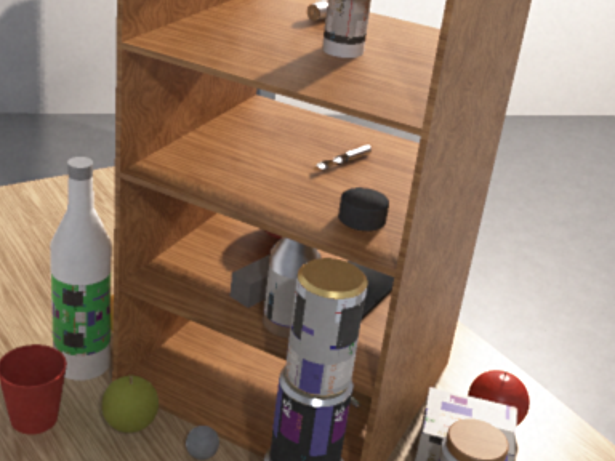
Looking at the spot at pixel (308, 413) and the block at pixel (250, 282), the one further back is the block at pixel (250, 282).
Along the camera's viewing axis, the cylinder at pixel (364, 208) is 95 cm out.
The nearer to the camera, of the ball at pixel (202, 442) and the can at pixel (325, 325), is the can.
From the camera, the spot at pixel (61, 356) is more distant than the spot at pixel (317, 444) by 19 cm.
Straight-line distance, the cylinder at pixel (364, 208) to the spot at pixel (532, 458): 43 cm.
